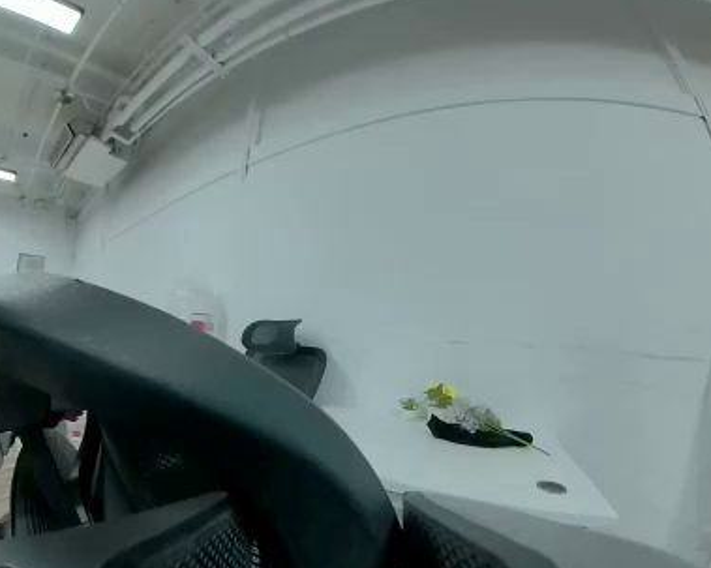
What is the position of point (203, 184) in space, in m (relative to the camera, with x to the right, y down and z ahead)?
(-1.231, -0.877, 2.170)

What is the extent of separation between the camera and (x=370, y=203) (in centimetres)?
146.5

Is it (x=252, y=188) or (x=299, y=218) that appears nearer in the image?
(x=299, y=218)

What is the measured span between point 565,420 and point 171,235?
293.5 centimetres

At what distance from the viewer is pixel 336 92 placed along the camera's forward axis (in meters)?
1.782

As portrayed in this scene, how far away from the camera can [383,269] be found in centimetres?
134.3

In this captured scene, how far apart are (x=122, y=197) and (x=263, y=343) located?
3.447 meters

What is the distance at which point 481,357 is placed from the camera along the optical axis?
3.530ft

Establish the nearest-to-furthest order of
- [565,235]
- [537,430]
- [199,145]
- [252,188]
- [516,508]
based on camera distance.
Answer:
[516,508] < [537,430] < [565,235] < [252,188] < [199,145]

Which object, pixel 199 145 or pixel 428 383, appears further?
pixel 199 145

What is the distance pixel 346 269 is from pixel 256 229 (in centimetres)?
73.0

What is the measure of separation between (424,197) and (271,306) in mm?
990

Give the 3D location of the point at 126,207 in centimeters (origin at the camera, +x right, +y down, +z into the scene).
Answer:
(-278.3, -110.1, 290.9)

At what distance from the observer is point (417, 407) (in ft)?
3.443

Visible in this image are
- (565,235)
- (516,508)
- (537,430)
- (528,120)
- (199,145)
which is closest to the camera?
(516,508)

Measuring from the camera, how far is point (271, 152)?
188.1cm

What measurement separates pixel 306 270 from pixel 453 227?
759 millimetres

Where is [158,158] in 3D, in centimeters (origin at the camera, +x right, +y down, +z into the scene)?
(-216.5, -154.4, 275.6)

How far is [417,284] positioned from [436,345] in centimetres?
28.3

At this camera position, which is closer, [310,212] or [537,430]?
[537,430]

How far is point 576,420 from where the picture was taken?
2.851 ft

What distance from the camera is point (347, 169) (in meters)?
1.578

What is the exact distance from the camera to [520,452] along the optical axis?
0.717m
